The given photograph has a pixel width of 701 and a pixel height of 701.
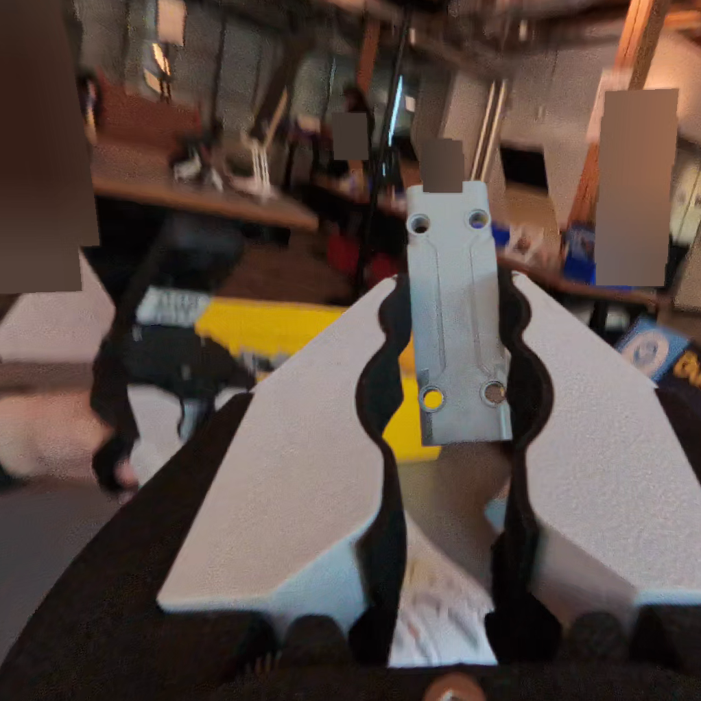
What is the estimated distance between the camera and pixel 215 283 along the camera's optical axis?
0.370m

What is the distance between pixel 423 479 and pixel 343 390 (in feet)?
1.626

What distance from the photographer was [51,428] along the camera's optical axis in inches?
15.22

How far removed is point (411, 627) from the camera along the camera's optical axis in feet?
1.200

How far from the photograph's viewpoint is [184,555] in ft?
0.245

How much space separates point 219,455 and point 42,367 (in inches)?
25.95

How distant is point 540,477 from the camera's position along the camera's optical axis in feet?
0.246

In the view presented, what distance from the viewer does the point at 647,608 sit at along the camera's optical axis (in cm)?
5.8

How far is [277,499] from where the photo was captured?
0.079 meters

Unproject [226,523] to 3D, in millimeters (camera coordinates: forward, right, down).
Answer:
(78, -15, 22)

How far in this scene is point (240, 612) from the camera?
6.7 centimetres

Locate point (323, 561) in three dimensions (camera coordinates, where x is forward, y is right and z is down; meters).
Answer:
(0.070, -0.002, 0.026)

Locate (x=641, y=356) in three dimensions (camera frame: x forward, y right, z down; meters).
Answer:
(0.424, 0.246, 0.006)

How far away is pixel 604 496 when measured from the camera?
2.77 inches
